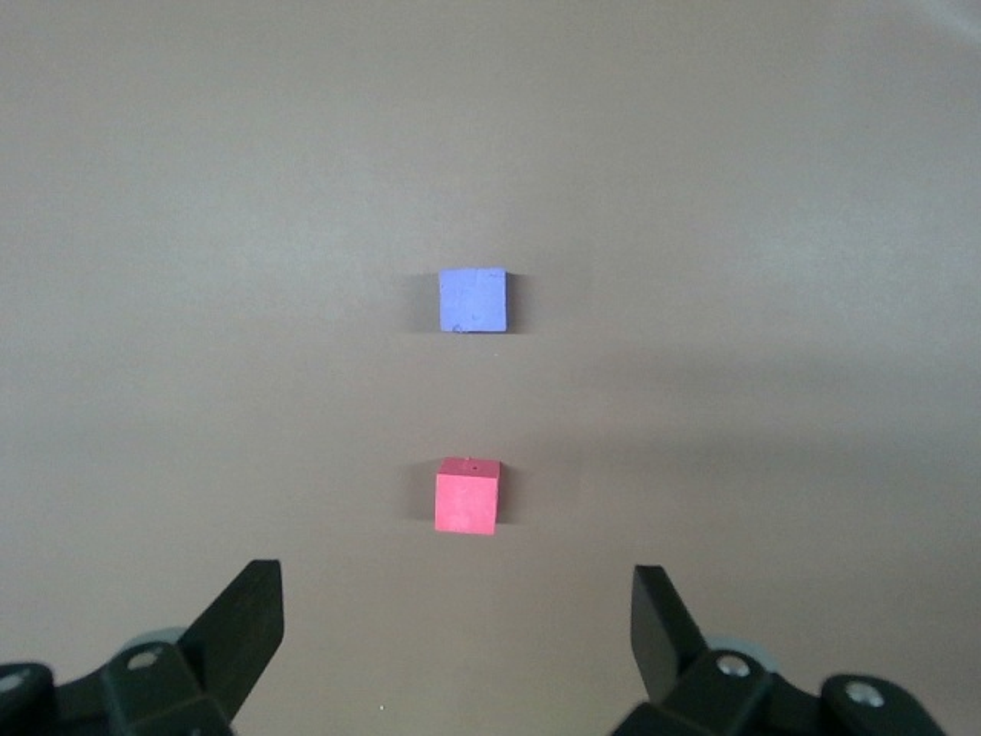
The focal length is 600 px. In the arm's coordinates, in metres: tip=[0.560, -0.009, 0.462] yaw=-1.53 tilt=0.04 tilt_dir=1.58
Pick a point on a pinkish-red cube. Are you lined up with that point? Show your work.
Pinkish-red cube: pixel (465, 496)
Spot straight below the gripper: (505, 394)
Gap right in the image ≈ -0.040 m
Gap up in the image ≈ -0.093 m
Image right, in the arm's axes = (cos(yaw), sin(yaw)) = (cos(-1.53), sin(-1.53)) = (0.041, -0.999)
Image up, in the arm's axes = (-sin(yaw), cos(yaw)) = (0.999, 0.041)
Move = gap right · image right + gap up · image up = -0.040 · (0.041, -0.999) + (-0.093) · (0.999, 0.041) = (-0.095, 0.036) m
Goal = tip + move = (0.560, -0.009) + (-0.095, 0.036) = (0.465, 0.027) m
Length of the move = √((-0.095)² + 0.036²) = 0.102 m
Lined up (within 0.02 m)? 0.102 ≥ 0.02, so no
